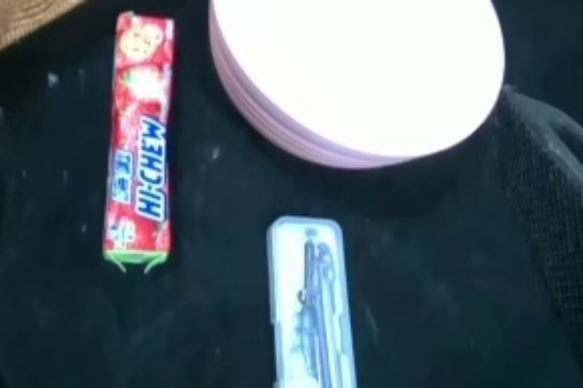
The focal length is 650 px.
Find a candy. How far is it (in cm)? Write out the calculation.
Location: (137, 137)
Edge pixels: (112, 140), (167, 141)
Apparent size = √((167 − 112)² + (141 − 140)²) = 55 px
Real size ≈ 2.5 cm
Depth = focal length × real size ÷ apparent size = 650 × 2.5 ÷ 55 = 29.5 cm
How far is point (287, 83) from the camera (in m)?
0.291
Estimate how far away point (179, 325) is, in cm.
29.1
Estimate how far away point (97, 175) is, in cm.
31.2
